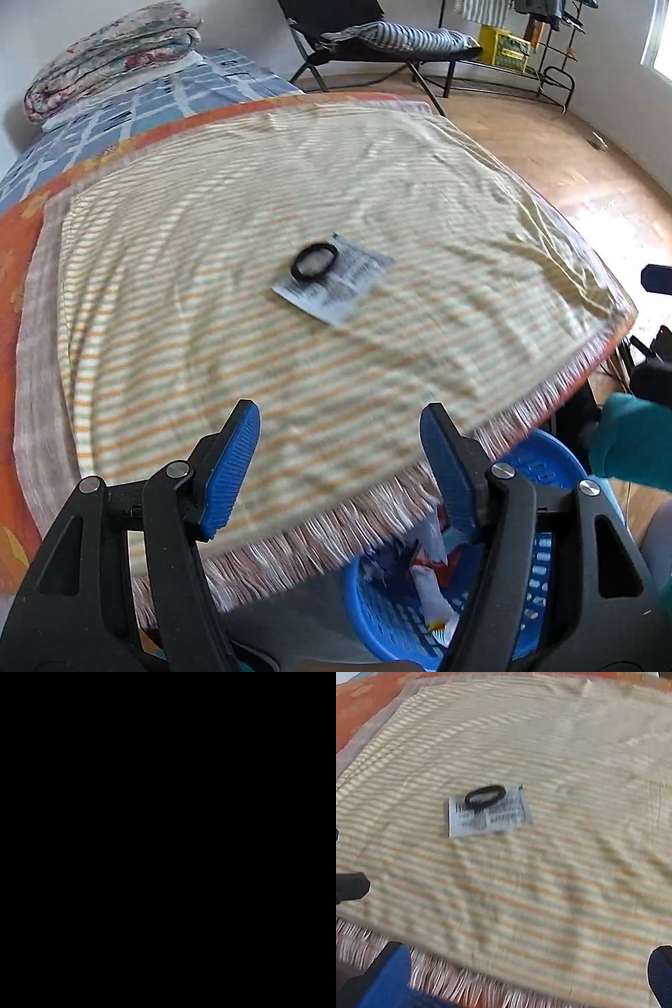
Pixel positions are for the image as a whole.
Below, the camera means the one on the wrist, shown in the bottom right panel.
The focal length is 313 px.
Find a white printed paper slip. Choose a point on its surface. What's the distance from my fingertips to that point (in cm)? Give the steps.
Where the fingertips would meet: at (529, 942), depth ≈ 12.9 cm
White printed paper slip: at (491, 819), depth ≈ 29.8 cm
Forward = object depth - fingertip depth = 29.8 - 12.9 = 16.9 cm
Right of the fingertips ≈ -3.5 cm
Down from the fingertips ≈ -7.3 cm
Total distance = √(forward² + right² + down²) = √(16.9² + (-3.5)² + (-7.3)²) = 18.7 cm
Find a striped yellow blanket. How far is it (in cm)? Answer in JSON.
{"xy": [600, 768], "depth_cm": 33.8}
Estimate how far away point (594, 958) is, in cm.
22.1
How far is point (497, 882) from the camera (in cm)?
26.3
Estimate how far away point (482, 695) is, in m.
0.464
